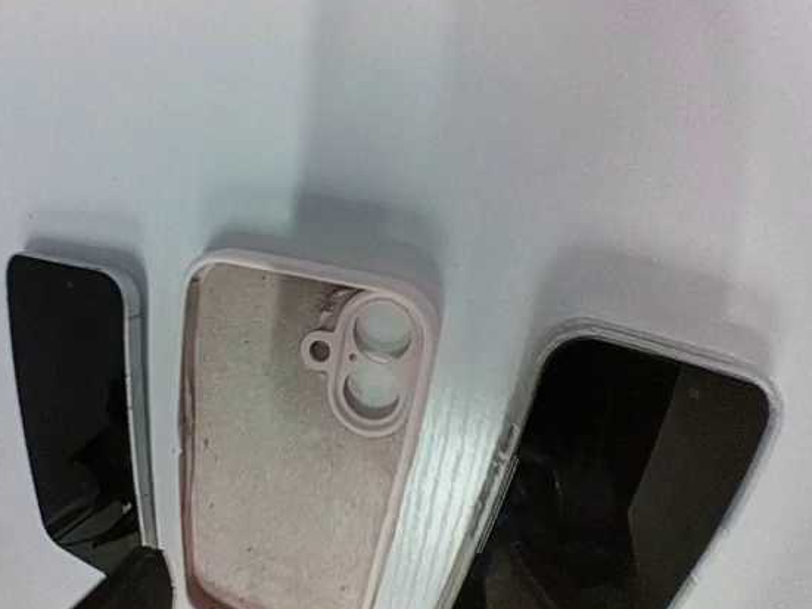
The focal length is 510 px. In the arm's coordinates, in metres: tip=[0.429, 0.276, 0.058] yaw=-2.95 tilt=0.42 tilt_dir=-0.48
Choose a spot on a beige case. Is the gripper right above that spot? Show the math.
Beige case: pixel (294, 493)
Spot straight below the gripper: (393, 457)
Gap right in the picture ~ -0.032 m
Gap up in the picture ~ -0.018 m
Picture right, in the arm's axes = (cos(yaw), sin(yaw)) = (cos(-2.95), sin(-2.95)) = (-0.982, -0.190)
Picture up, in the arm's axes = (-sin(yaw), cos(yaw)) = (0.190, -0.982)
Move = gap right * picture right + gap up * picture up = -0.032 * (-0.982, -0.190) + (-0.018) * (0.190, -0.982) = (0.028, 0.024) m
Target = tip + move = (0.429, 0.276) + (0.028, 0.024) = (0.457, 0.300) m
Distance to move = sqrt(0.028**2 + 0.024**2) = 0.037 m
Lined up (within 0.02 m)? 0.037 >= 0.02, so no
